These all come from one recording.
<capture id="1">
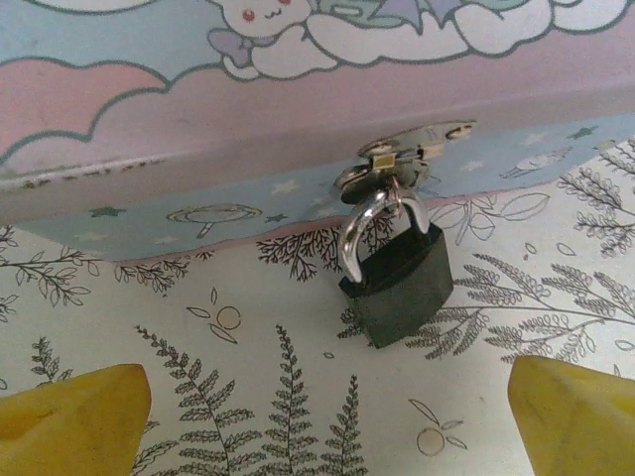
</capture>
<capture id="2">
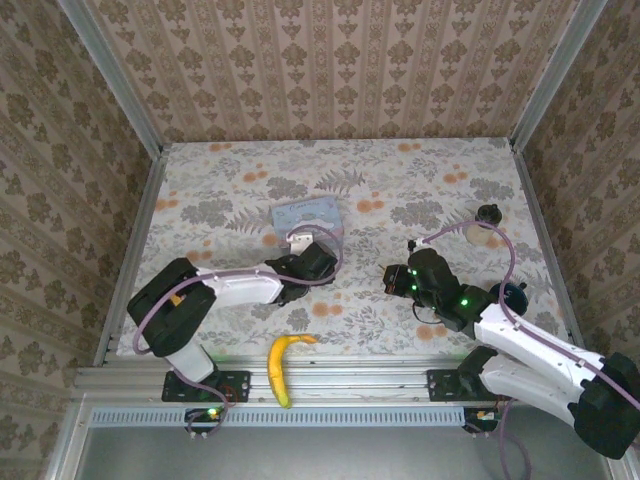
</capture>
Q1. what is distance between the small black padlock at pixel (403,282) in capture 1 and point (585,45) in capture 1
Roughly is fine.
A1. approximately 0.06 m

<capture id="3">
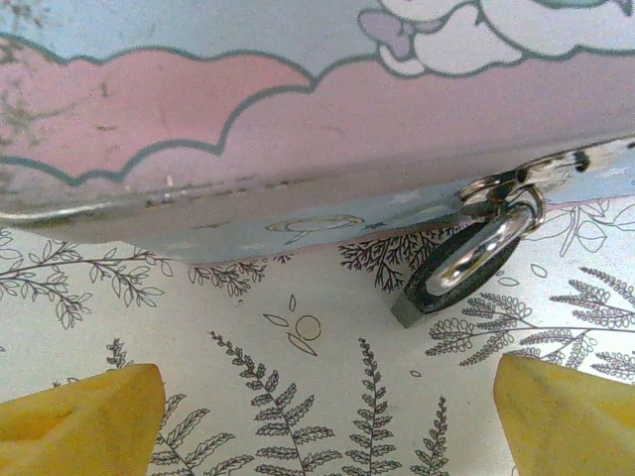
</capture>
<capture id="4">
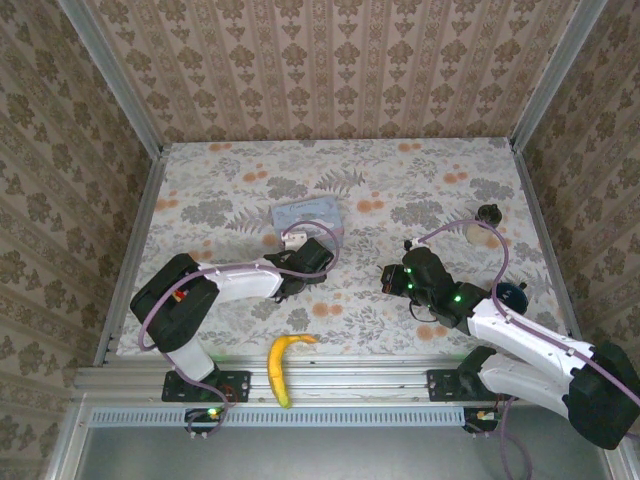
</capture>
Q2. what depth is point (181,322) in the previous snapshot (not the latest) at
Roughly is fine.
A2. approximately 0.11 m

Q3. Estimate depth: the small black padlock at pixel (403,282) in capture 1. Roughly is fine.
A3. approximately 0.10 m

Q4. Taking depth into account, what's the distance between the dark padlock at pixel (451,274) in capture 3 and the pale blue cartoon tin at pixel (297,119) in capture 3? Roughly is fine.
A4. approximately 0.05 m

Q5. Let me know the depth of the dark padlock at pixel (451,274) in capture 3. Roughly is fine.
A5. approximately 0.08 m

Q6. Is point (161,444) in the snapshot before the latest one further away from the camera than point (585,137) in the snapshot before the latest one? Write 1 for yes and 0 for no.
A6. 1

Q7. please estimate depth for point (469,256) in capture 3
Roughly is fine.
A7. approximately 0.08 m

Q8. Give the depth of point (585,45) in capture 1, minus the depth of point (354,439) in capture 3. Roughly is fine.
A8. -0.04 m

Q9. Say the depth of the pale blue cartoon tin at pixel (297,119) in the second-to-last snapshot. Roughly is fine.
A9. approximately 0.05 m

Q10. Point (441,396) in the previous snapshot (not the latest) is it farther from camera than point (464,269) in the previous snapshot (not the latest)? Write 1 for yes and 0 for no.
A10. 1

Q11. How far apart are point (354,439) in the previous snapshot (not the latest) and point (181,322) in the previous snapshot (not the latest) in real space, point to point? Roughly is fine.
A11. approximately 0.06 m

